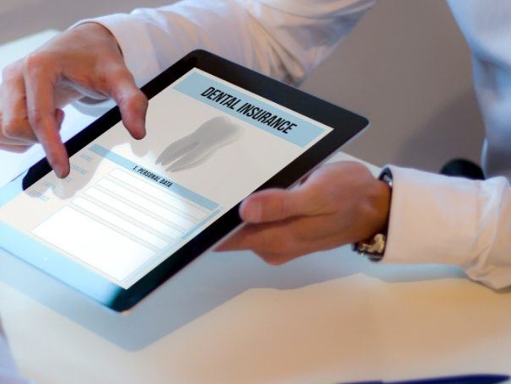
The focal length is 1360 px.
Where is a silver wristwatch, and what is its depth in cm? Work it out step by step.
Location: (379, 238)
Endpoints: (370, 259), (389, 168)
Apparent size = sqrt((389 - 370)**2 + (259 - 168)**2) = 93 px
Physical size ~ 7.3 cm
Distance from the camera = focal length * physical size / apparent size = 1360 * 7.3 / 93 = 106.8 cm
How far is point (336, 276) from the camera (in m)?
1.08
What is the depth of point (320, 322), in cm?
102.9
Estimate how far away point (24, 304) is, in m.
1.05
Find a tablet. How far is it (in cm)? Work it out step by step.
Location: (162, 179)
Endpoints: (13, 253), (324, 101)
Apparent size = sqrt((324 - 13)**2 + (253 - 101)**2) = 346 px
Physical size ~ 26.6 cm
Distance from the camera = focal length * physical size / apparent size = 1360 * 26.6 / 346 = 104.6 cm
